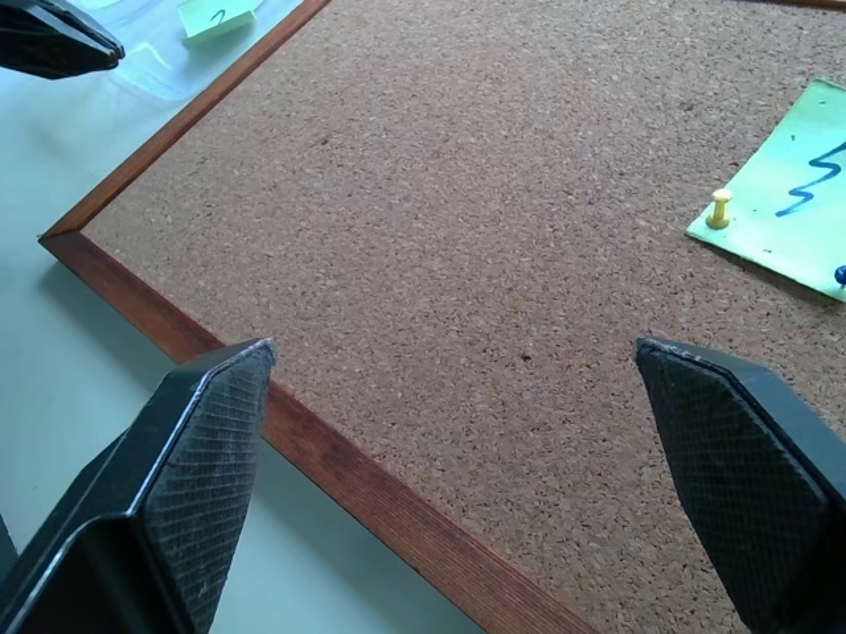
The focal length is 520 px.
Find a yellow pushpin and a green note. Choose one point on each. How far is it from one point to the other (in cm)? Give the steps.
Yellow pushpin: at (718, 221), depth ≈ 17.6 cm
Green note: at (785, 208), depth ≈ 17.5 cm
Gap across the image ≈ 2.3 cm
Depth gap = 17.6 - 17.5 = 0.1 cm
Total distance = √(gap across the image² + depth gap²) = √(2.3² + 0.1²) = 2.3 cm
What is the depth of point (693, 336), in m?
0.161
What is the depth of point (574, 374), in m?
0.165
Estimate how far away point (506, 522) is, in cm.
14.8
